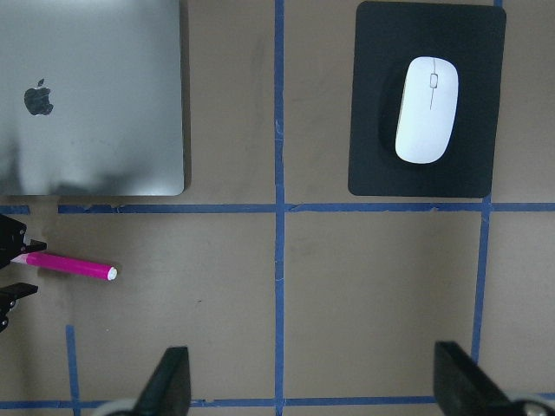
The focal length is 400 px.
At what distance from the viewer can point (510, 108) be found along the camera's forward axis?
17.66 inches

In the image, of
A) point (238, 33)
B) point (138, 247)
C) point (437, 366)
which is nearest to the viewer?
point (437, 366)

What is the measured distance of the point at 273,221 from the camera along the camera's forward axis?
45.9 centimetres

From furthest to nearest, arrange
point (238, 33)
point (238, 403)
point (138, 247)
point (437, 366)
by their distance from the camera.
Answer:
point (238, 403) → point (138, 247) → point (238, 33) → point (437, 366)

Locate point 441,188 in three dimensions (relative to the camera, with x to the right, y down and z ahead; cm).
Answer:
(18.2, -1.9, 45.9)

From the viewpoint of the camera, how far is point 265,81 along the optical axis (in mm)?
437

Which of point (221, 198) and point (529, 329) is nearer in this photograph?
point (221, 198)

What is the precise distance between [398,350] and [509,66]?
351 millimetres

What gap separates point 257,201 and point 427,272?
0.22 meters

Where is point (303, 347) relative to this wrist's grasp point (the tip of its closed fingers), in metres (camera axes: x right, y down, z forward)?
(0.015, 0.111, 0.322)

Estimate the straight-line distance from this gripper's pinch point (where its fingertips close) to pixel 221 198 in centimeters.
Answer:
31.2

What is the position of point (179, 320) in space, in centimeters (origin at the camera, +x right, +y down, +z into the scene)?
(-12.2, 13.6, 47.3)

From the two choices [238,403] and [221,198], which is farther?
[238,403]

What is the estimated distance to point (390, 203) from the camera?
460mm

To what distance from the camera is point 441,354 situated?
13.9cm

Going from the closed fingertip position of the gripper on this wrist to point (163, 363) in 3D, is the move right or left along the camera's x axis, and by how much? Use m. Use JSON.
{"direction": "left", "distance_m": 0.050}

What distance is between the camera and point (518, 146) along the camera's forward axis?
0.46 meters

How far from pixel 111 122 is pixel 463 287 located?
444mm

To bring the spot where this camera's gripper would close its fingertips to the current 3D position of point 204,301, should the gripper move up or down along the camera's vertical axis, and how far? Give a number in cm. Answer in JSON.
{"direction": "down", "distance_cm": 5.3}

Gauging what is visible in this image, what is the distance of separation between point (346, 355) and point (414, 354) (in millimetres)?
84

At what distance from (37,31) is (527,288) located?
622 millimetres

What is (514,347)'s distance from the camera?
49.0 cm

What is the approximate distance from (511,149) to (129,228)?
443 millimetres

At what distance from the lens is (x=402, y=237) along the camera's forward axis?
1.530ft

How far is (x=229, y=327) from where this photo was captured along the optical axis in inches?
18.73

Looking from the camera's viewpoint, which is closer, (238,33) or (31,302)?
(238,33)

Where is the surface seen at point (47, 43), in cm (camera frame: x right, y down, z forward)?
(-24.7, -17.0, 41.8)
